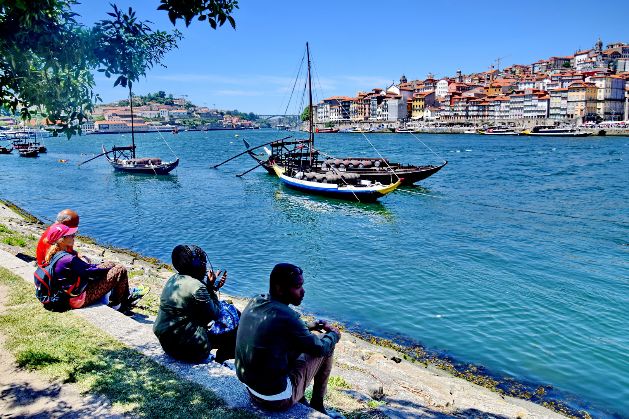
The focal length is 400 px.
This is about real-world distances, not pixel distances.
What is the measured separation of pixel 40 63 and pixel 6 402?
11.7 ft

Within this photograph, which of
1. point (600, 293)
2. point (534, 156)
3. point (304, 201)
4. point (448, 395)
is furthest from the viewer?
point (534, 156)

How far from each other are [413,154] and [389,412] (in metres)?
64.1

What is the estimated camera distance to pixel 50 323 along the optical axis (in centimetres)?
512

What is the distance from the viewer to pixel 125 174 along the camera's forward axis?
42250 mm

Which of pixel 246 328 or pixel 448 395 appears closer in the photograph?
pixel 246 328

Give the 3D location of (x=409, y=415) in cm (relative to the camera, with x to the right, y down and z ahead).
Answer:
(106, 230, 444)

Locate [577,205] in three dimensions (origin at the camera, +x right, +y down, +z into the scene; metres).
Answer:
(16.75, -0.28, 25.41)

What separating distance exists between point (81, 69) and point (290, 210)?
65.5 feet

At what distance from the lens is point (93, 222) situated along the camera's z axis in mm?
20266

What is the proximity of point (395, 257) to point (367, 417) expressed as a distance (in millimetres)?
11112

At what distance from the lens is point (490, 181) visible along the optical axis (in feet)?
119

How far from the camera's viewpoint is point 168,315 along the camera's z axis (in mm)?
4148

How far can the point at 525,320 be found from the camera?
9.79 metres

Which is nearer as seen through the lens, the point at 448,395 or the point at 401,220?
the point at 448,395

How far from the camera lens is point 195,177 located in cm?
3972

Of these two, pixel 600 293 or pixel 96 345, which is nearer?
pixel 96 345

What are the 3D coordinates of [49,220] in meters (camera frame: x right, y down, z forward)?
(-13.62, 0.57, 20.50)

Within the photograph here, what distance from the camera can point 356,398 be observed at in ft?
14.9

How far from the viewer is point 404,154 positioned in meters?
66.2

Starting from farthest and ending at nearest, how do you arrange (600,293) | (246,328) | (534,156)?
(534,156), (600,293), (246,328)

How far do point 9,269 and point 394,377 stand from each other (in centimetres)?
695

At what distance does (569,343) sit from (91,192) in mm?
31678
